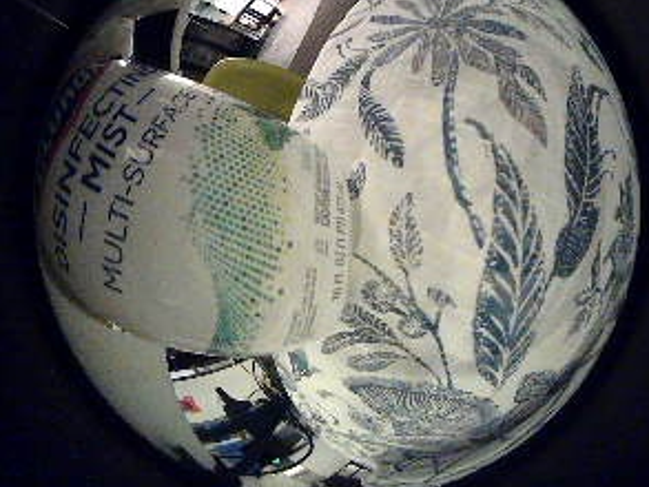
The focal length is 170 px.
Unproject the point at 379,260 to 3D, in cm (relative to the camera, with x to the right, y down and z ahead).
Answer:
(2.6, 0.9, 7.9)

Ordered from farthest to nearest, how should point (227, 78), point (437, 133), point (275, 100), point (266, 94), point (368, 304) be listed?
point (275, 100), point (266, 94), point (227, 78), point (368, 304), point (437, 133)

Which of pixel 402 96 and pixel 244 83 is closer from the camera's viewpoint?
pixel 402 96

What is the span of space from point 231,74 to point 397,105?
61.9 centimetres

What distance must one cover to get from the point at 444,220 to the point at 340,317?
0.260 ft

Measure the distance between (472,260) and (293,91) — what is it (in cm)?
66.9

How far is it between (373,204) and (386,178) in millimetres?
14

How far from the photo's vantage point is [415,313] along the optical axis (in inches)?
2.78

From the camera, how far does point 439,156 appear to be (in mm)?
52

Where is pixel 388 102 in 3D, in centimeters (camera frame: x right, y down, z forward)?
(3.2, -6.9, 6.0)

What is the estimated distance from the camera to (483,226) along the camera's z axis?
1.84 inches

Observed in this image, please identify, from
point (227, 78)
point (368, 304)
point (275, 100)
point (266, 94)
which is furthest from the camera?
point (275, 100)

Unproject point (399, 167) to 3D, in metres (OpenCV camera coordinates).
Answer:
(0.034, -0.033, 0.065)

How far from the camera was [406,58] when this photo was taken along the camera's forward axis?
0.05 m

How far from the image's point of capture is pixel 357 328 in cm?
9.4

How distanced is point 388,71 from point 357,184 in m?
0.07

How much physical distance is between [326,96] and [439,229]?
0.11 meters

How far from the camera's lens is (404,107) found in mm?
56

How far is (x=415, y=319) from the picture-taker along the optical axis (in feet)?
0.23

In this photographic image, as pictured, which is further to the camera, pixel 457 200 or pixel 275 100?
pixel 275 100

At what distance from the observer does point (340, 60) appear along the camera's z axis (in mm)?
70

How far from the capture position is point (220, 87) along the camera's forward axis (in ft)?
1.13

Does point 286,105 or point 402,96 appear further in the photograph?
point 286,105
